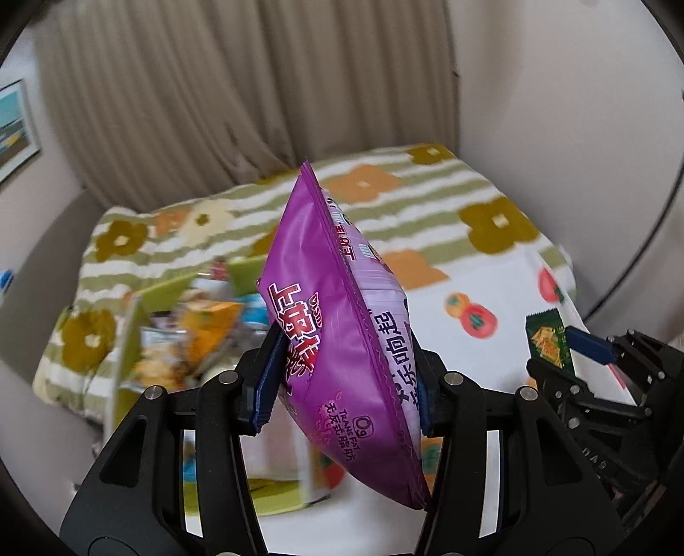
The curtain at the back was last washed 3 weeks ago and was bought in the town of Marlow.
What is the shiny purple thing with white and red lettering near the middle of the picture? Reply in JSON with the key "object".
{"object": "snack bag"}
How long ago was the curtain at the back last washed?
The curtain was last washed 3 weeks ago.
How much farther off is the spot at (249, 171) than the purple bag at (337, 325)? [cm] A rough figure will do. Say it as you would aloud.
One hundred fourteen centimetres
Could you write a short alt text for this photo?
A black robot gripper holds up an item above a table with a flower-patterned cloth, while another robot arm waits at the right.
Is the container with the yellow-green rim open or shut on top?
Open on top
